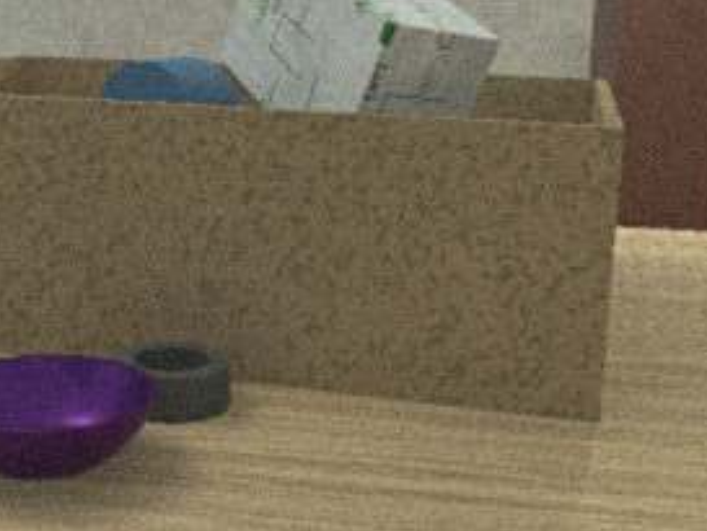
What's the depth to the surface at x=628, y=216? No need to be exact. Tell me briefly. Answer: Roughly 269 centimetres from the viewpoint.
If I'm looking through this camera, how far away is the box at x=350, y=29? No need to be exact. Tell me briefly. Answer: Roughly 52 centimetres from the viewpoint.
Quick check: how far is the box at x=350, y=29 from the surface at x=420, y=107? No need to be exact. Tell me briefly. Answer: Around 5 centimetres.
What depth does the camera see the surface at x=438, y=356 at? No need to be exact. Tell me briefly. Answer: 50 centimetres.
What distance separates the surface at x=420, y=107 from the camera? No need to be exact. Tell me briefly. Answer: Somewhere near 53 centimetres.
So how far away from us is the surface at x=319, y=159 in this picture? No need to be exact. Answer in a sentence. Answer: The depth is 49 centimetres.
